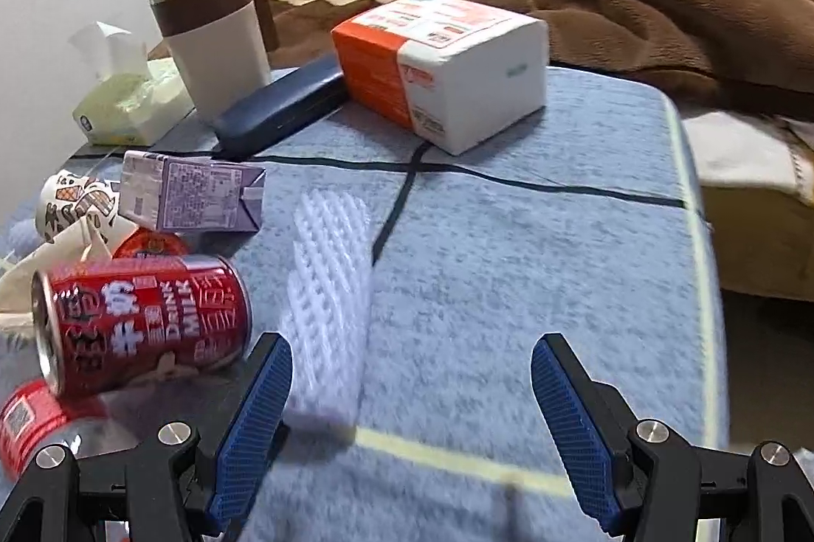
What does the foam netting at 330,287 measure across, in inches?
1.3 inches.
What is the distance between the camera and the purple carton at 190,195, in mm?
207 millimetres.
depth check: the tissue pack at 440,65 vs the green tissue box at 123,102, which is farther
The green tissue box.
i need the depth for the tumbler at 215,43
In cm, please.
32.0 centimetres.
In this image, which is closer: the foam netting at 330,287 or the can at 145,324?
The can.
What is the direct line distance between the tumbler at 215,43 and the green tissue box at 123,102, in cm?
11.8 centimetres.
